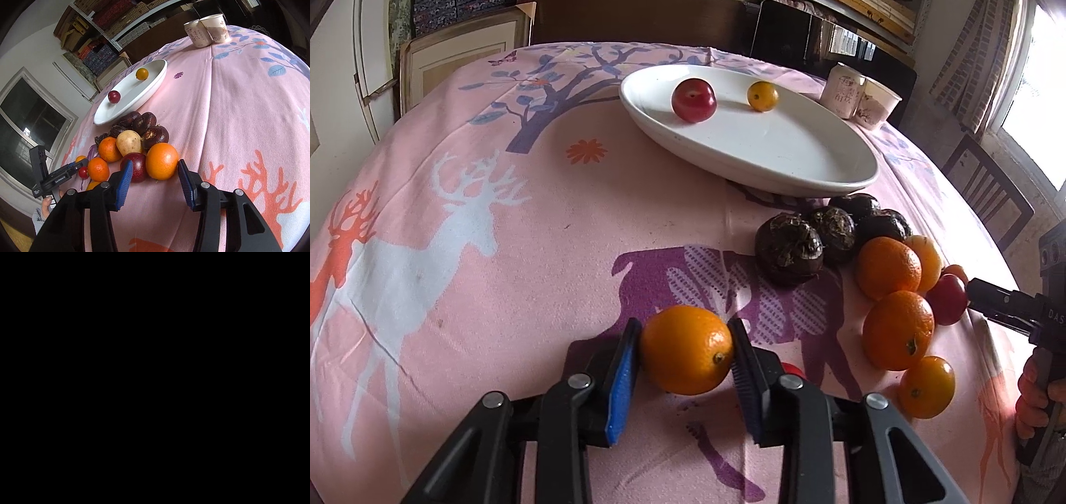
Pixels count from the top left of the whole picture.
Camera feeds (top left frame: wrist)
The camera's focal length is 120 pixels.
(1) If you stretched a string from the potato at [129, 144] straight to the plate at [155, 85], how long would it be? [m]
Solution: It's about 0.129 meters.
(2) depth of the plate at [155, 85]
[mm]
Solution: Estimated at 220 millimeters.
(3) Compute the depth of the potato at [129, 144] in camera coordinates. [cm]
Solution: Roughly 15.5 centimeters.
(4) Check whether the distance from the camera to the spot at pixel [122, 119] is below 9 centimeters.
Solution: No.
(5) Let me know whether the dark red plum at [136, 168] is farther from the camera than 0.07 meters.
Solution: Yes.
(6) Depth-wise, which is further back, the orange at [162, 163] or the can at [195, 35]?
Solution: The can, by depth.
